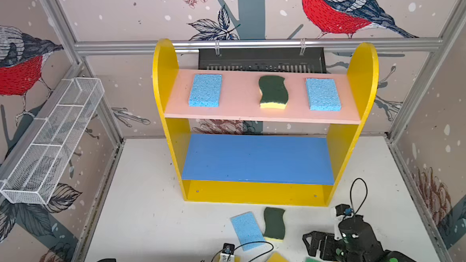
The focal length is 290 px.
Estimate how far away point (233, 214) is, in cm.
98.7
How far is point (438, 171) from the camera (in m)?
0.976
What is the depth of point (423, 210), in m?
1.061
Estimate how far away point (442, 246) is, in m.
0.970
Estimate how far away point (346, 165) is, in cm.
84.4
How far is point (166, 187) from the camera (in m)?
1.074
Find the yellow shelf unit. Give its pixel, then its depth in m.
(273, 168), 0.961 m
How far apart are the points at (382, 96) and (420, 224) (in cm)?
49.8
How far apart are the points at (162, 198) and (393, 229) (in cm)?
80.3
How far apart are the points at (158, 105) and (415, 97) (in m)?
0.964
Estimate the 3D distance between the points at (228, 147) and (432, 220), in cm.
77.2
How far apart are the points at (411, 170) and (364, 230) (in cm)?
69.5
